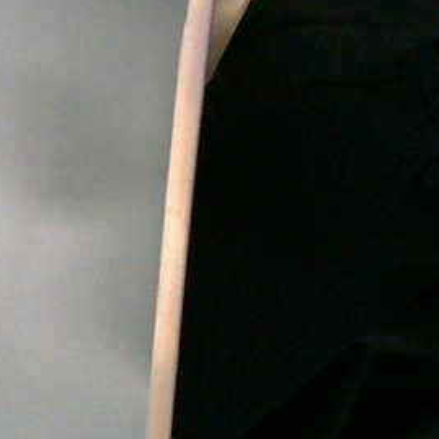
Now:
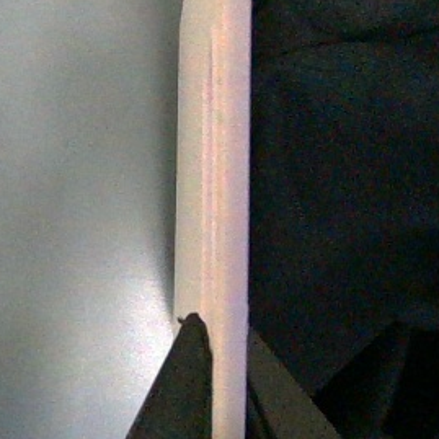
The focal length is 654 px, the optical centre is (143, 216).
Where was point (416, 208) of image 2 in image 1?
[385, 239]
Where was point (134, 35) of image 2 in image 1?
[132, 58]
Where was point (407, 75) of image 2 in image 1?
[383, 116]
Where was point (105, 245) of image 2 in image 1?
[92, 255]
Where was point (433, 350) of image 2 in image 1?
[392, 373]
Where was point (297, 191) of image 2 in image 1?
[275, 218]
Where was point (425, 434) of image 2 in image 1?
out of view
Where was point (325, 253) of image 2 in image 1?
[297, 278]
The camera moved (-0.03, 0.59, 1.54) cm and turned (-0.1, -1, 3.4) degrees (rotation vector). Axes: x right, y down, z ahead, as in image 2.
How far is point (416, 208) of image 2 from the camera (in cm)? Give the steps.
Same point in image 1: (385, 239)
Lens distortion: small
Corrected for the turn = (385, 239) rotated by (0.1, 1, -3.4) degrees = (399, 223)
Disparity in x = 399 - 416 = -17 px
Pixels from centre = 399 - 143 = 256 px
Depth = (focal length * move right - pixels from centre * move ahead) / disparity = (654 * (-0.03) - 256 * 1.54) / (-17) = (-19.62 - 394.24) / (-17) = -413.86 / (-17) = 24.3 cm
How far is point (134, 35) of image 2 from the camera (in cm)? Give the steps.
Same point in image 1: (132, 58)
Lens distortion: small
Corrected for the turn = (132, 58) rotated by (0.1, 1, -3.4) degrees = (134, 57)
Disparity in y = 57 - 35 = 22 px
Pixels from centre = 57 - 216 = -159 px
Depth = (focal length * move down - pixels from centre * move ahead) / disparity = (654 * 0.59 - (-159) * 1.54) / 22 = (385.86 - (-244.86)) / 22 = 630.72 / 22 = 28.7 cm
